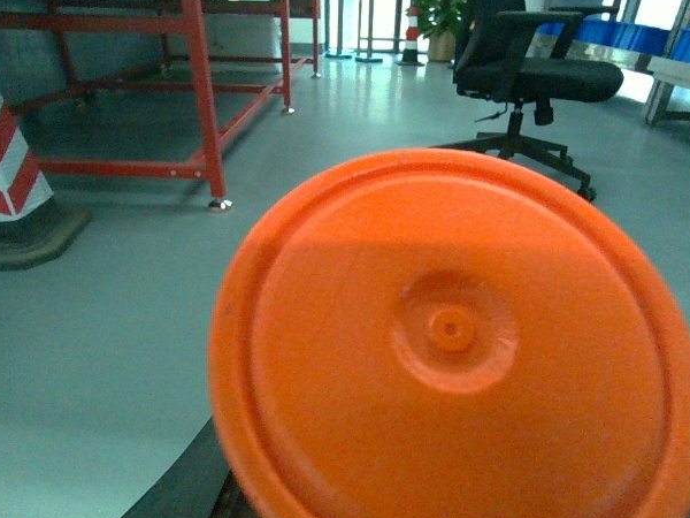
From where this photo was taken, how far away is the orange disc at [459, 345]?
6.6 cm.
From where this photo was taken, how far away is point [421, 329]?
6.8 cm.
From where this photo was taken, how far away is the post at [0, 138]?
120.3 cm.
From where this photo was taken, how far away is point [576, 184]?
187.4 cm.
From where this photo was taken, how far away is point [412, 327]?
6.8 cm.
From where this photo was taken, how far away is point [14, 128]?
126.5 cm.
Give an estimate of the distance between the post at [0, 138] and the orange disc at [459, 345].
149.0 cm.
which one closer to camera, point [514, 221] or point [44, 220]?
Point [514, 221].
